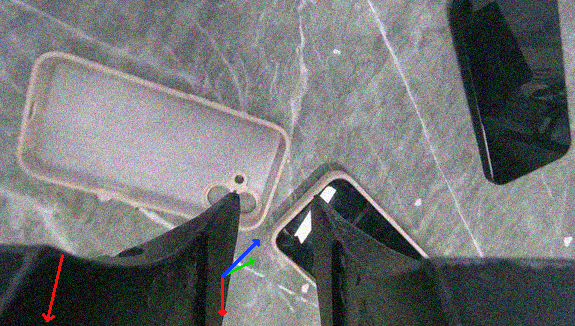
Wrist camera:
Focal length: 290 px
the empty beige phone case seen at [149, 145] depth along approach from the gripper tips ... 4.7 centimetres.
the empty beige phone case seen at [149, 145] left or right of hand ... Left.
